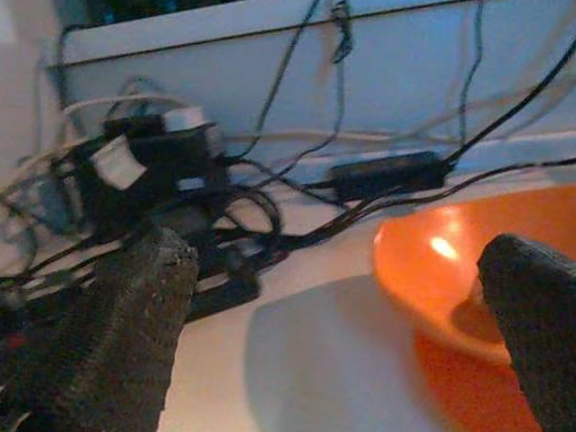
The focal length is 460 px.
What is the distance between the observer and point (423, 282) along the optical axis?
0.964ft

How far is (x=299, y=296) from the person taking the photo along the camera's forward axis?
371mm

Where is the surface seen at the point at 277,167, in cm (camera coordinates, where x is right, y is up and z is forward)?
(-1.3, 6.3, 60.2)

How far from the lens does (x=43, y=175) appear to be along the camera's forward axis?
1.786 feet

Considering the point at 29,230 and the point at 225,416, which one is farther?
the point at 29,230

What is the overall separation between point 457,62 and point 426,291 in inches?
12.88

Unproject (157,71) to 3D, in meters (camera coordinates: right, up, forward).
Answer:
(-0.166, 0.185, 0.592)

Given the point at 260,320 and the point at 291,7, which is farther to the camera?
the point at 291,7

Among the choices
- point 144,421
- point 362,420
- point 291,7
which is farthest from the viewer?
point 291,7

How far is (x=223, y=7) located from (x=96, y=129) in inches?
8.61

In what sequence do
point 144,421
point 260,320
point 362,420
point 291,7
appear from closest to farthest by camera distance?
point 144,421 < point 362,420 < point 260,320 < point 291,7

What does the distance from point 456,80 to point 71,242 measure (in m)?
0.48

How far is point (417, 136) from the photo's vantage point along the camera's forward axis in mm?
552

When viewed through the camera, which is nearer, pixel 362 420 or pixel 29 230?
pixel 362 420

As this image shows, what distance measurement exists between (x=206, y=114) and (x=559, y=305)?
56.6 centimetres

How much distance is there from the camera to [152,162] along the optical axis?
51.0cm

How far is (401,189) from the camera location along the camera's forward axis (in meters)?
0.52

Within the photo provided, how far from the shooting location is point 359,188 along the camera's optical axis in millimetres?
531

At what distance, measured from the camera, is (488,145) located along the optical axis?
0.55m

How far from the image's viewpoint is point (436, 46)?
0.51 meters

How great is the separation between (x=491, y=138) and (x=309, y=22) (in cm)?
25.9

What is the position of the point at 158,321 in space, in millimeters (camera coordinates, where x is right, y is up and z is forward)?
(-23, -19, 81)

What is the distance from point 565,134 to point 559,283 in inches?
21.50
